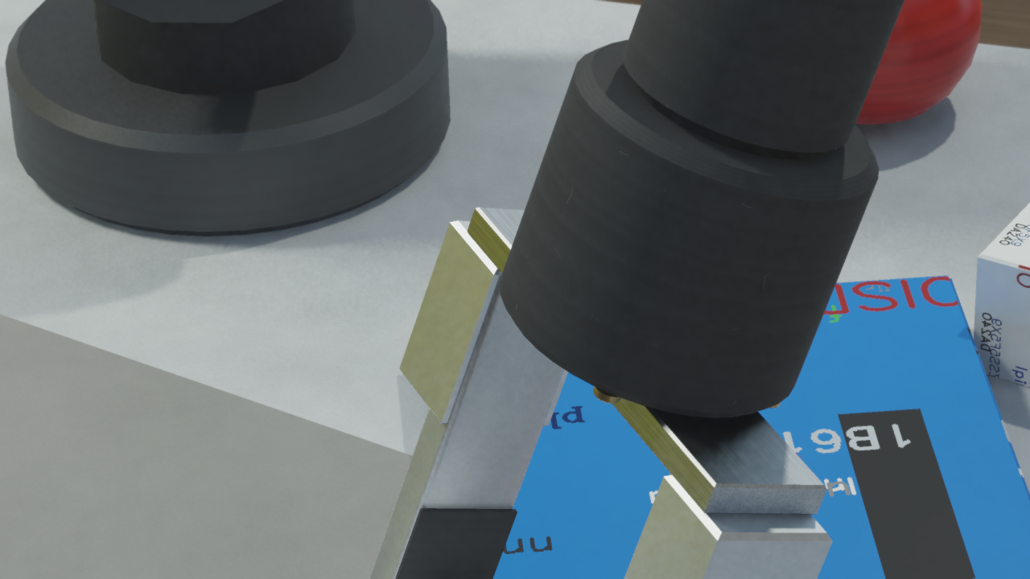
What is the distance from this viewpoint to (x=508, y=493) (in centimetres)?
67.0

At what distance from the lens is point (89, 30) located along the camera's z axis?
1.101 meters

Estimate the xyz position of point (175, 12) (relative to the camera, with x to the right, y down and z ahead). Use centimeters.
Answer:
(-10.0, -8.1, 103.0)

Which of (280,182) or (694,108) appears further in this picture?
(280,182)

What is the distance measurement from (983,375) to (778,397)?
35.4cm

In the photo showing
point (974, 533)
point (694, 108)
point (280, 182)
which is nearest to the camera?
point (694, 108)

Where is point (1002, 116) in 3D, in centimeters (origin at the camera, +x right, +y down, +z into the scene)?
(15.4, -5.5, 111.0)

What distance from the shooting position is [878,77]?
3.519ft

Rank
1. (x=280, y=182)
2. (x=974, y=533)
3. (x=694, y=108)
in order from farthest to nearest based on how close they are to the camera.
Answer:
(x=280, y=182) → (x=974, y=533) → (x=694, y=108)

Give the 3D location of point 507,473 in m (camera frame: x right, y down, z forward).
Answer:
(-0.001, 0.035, 0.667)

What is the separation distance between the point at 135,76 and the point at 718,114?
0.514 meters

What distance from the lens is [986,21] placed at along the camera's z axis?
2.921 metres

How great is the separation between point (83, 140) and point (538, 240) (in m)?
0.474

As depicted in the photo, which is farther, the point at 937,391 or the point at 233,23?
the point at 233,23

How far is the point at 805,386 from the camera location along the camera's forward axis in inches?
37.38

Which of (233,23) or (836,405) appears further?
(233,23)

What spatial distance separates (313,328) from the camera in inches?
39.93

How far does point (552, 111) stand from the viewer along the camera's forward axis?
112.1 centimetres

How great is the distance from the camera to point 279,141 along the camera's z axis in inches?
41.08

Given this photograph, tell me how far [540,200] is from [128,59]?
486mm

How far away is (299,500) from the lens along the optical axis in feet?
3.071

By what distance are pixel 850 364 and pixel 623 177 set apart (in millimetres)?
385

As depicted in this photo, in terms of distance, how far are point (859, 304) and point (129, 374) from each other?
206mm
